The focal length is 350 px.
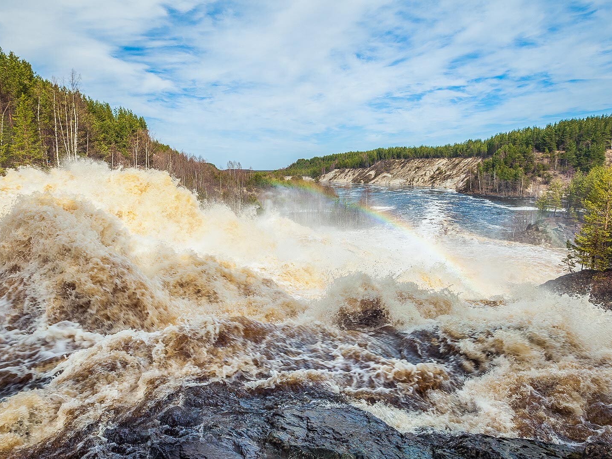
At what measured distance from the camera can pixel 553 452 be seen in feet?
14.4

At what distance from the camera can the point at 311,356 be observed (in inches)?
293

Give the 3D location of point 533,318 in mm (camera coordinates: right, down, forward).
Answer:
(5691, 2252, 9030)

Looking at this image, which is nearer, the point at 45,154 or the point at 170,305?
the point at 170,305

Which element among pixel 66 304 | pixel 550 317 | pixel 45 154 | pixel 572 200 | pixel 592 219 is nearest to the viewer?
pixel 66 304

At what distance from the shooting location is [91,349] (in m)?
5.92

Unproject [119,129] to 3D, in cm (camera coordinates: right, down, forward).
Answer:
(-2810, -1500, 5146)

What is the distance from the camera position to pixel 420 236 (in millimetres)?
49488

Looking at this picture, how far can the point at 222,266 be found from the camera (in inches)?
545

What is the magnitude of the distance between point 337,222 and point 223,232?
49434mm

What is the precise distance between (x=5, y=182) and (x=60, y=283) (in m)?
13.4

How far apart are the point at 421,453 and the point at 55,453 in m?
4.28

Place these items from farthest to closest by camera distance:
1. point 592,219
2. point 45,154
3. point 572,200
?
point 572,200 > point 45,154 > point 592,219

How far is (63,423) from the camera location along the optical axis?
4.29m

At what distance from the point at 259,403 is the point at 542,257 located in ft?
139

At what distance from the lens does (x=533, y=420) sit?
5.16 m

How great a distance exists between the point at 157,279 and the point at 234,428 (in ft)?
22.6

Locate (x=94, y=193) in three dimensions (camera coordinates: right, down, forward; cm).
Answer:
(-1152, -197, 1856)

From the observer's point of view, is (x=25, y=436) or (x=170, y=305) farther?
(x=170, y=305)

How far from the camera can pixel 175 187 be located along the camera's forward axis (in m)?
21.5

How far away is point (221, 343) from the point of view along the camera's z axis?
23.0 ft

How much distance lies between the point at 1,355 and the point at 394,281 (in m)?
11.1
